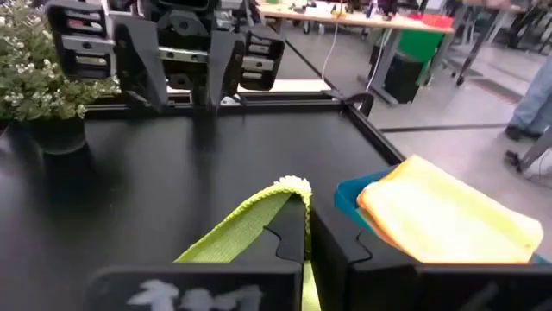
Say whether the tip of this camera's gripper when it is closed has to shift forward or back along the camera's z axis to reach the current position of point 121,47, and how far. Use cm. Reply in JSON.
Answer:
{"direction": "forward", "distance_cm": 10.3}

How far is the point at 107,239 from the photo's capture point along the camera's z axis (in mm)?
353

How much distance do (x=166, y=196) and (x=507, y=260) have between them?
45.9 cm

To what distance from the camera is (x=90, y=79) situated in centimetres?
23.0

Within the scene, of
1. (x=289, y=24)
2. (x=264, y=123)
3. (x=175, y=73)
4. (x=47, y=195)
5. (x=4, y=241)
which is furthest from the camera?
(x=289, y=24)

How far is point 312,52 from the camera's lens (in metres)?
3.680

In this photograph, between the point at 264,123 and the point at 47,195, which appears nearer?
the point at 47,195

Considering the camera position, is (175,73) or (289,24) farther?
(289,24)

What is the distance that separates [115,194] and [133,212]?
0.047 meters

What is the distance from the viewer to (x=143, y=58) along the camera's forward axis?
0.195 meters

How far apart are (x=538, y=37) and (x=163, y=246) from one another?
251.33 inches

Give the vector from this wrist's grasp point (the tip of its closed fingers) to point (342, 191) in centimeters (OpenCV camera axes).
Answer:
(8.5, 3.1, 30.4)

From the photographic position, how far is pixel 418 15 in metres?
2.572

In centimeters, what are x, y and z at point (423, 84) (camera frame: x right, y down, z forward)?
(180.7, -92.0, 345.7)

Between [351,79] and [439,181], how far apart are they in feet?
9.664

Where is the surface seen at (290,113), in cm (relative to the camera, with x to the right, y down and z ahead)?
(2.9, -10.8, 68.2)

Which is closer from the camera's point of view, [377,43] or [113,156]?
[113,156]

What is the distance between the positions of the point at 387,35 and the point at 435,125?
1007 millimetres

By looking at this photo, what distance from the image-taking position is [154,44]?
20.3cm

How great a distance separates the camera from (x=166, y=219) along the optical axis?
391 mm

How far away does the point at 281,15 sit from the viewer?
200.1 cm

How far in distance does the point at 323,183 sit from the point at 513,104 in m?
4.023

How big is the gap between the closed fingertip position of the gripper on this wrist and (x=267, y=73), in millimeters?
199

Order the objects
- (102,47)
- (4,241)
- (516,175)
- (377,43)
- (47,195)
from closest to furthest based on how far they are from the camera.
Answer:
1. (102,47)
2. (4,241)
3. (47,195)
4. (516,175)
5. (377,43)

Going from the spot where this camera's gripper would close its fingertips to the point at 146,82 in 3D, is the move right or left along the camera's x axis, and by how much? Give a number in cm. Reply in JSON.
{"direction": "left", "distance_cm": 11.1}

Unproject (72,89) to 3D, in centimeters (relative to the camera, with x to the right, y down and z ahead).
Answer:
(-28.4, -9.4, 37.9)

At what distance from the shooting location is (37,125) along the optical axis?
0.409 m
